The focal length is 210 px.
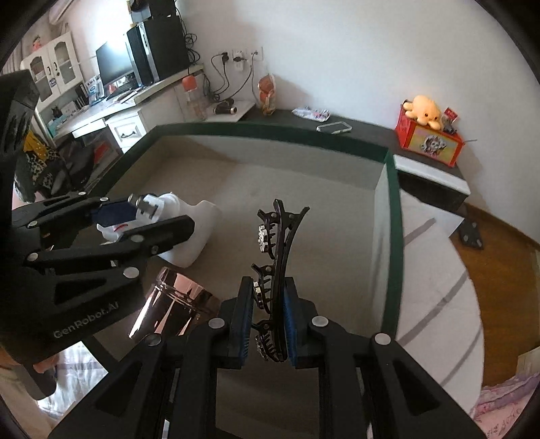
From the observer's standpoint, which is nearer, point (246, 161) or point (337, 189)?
point (337, 189)

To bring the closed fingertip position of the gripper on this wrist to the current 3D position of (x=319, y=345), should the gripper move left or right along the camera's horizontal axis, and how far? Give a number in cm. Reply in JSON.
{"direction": "right", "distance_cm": 1.9}

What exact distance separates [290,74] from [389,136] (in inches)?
22.93

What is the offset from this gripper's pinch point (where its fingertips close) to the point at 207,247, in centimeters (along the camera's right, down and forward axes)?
(-5.1, -2.3, 4.2)

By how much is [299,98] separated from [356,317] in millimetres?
1113

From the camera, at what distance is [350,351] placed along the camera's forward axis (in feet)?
0.192

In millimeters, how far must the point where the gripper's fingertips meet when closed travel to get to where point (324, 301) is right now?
43

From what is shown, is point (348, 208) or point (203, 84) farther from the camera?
point (203, 84)

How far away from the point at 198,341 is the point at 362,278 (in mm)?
126

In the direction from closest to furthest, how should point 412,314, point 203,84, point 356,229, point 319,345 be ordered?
point 319,345
point 412,314
point 356,229
point 203,84

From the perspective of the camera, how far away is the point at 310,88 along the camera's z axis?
866mm

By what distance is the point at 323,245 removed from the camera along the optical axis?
164 millimetres

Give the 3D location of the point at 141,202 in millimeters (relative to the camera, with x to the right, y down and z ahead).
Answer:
(-86, -20, 126)

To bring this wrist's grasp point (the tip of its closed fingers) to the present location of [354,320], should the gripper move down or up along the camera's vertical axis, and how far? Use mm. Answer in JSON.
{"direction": "down", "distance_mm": 26}

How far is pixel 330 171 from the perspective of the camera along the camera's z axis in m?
0.196

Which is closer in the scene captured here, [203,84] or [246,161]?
[246,161]

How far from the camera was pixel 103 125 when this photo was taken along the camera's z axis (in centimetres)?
72.8

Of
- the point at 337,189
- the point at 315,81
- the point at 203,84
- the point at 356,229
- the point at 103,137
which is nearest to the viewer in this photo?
the point at 356,229

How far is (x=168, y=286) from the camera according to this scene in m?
0.106

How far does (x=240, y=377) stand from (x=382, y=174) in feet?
0.664

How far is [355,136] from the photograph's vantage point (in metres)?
0.812

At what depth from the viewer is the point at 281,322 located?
0.331 feet

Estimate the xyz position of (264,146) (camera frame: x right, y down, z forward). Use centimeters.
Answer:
(-0.2, -8.8, 20.3)

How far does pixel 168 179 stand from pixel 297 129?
162 millimetres

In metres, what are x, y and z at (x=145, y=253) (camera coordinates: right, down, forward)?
(-0.061, 0.011, 0.093)

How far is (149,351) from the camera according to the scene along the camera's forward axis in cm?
5.7

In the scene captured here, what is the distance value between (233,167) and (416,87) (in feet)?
3.491
